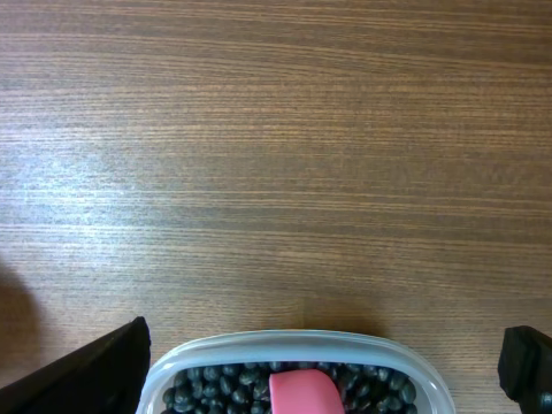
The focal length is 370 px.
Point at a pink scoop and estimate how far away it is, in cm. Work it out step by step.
Position in the image: (305, 395)
Edge pixels: (270, 391), (337, 391)
Apparent size = 337 − 270 = 67 px
Physical size ≈ 3.4 cm
Depth = focal length × physical size ÷ apparent size = 370 × 3.4 ÷ 67 = 18.8 cm
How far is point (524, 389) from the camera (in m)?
0.088
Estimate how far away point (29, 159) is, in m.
0.255
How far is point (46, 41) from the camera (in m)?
0.254
